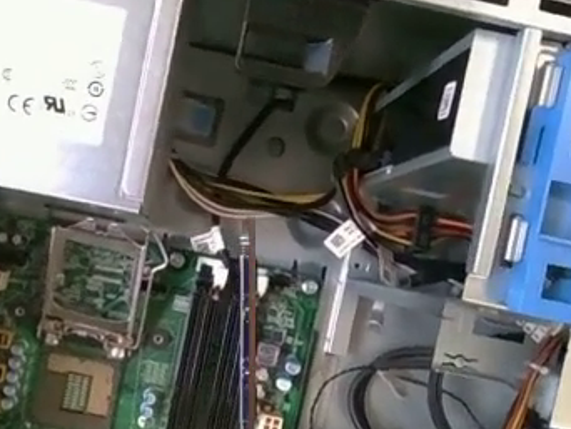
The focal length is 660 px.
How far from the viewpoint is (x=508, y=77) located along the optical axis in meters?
0.219

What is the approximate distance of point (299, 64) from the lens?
0.218m

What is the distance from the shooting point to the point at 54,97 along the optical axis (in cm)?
20.1

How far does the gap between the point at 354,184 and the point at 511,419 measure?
5.29 inches

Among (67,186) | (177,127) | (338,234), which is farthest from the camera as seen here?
(177,127)

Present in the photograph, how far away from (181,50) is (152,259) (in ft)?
0.471

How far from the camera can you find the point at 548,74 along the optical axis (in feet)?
0.721

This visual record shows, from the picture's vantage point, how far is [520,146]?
0.220m

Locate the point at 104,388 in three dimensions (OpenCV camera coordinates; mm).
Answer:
(-95, 91, 332)

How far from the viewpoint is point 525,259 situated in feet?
0.694

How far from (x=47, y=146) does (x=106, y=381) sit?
0.566 feet

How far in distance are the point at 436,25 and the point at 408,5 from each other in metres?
0.023

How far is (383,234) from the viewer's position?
33.1cm

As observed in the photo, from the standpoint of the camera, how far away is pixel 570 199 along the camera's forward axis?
0.715 feet

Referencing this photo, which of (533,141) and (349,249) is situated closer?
(533,141)

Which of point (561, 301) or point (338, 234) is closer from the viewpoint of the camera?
point (561, 301)

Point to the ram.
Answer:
(247,358)

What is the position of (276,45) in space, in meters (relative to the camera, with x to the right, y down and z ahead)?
(-0.004, -0.053, 0.217)
